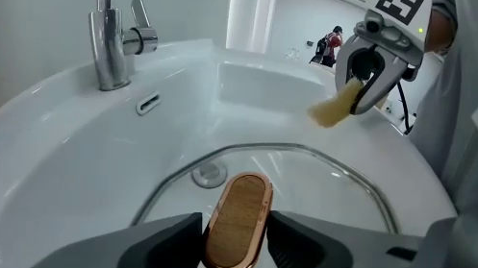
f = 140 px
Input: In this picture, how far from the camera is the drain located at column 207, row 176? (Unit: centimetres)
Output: 25.2 cm or so.
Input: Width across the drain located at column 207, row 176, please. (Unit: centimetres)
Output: It measures about 6.5 cm.
